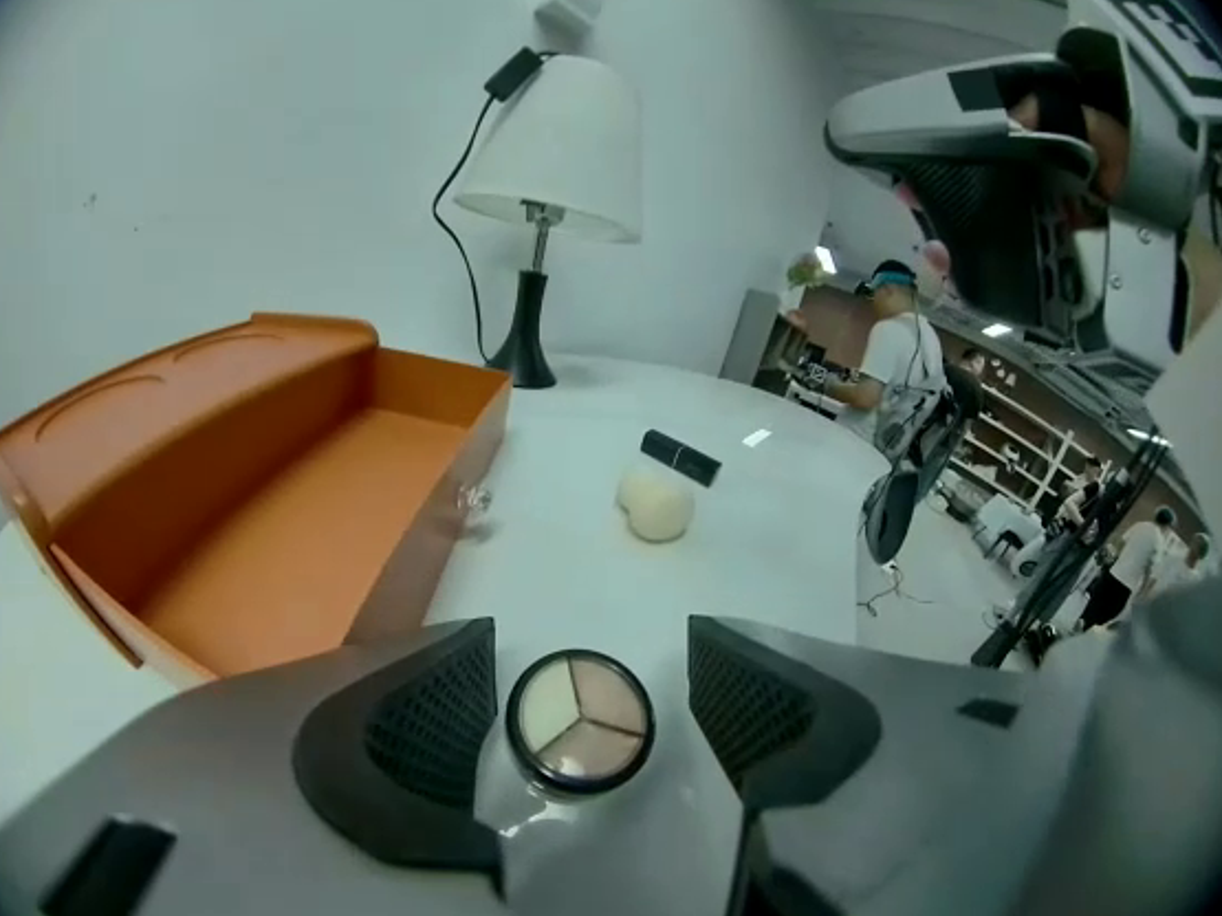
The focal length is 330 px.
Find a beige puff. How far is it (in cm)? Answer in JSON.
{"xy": [657, 507], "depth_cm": 19.3}
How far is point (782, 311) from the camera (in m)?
1.15
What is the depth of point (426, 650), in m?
0.07
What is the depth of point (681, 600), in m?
0.17
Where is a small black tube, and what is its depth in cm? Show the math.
Position in the image: (683, 459)
Endpoints: (643, 440), (714, 475)
Apparent span = √((714 - 643)² + (475 - 440)²) = 79 px
True span ≈ 7.1 cm
Depth = focal length · true span / apparent span = 330 · 7.1 / 79 = 29.7 cm
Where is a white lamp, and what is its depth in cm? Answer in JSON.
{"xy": [547, 164], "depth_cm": 23.6}
